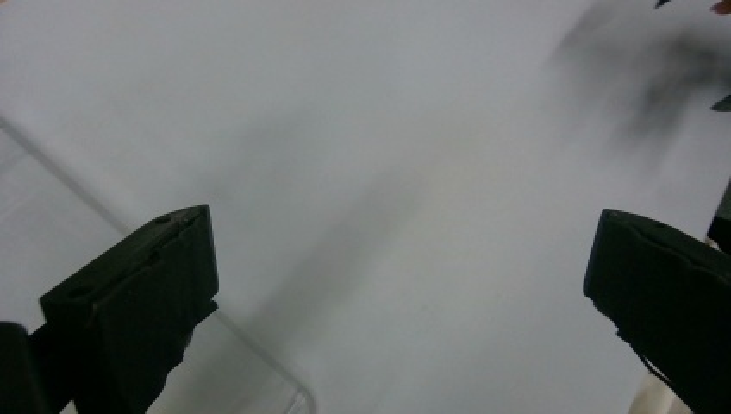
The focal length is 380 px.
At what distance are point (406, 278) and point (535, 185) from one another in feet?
0.408

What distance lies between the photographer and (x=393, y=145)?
269 mm

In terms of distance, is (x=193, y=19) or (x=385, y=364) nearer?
(x=385, y=364)

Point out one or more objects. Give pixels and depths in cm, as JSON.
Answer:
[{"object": "tray", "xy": [221, 371], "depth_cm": 21.0}]

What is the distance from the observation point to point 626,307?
3.09 inches

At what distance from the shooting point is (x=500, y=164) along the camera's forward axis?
280 millimetres

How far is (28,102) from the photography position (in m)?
0.233

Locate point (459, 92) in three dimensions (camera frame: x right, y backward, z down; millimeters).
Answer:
(73, -291, -90)

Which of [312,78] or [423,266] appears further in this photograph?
[312,78]

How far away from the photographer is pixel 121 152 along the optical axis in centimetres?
23.4

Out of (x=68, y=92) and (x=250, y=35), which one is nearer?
(x=68, y=92)

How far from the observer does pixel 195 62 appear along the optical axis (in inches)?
10.29

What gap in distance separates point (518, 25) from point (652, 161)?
0.160 meters

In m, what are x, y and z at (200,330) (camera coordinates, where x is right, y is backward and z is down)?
(-0.095, -0.214, 0.070)

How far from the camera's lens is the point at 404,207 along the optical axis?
0.257 meters

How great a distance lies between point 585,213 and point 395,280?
0.157m

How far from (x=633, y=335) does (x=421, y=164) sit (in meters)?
0.200

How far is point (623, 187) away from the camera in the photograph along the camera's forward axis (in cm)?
29.4
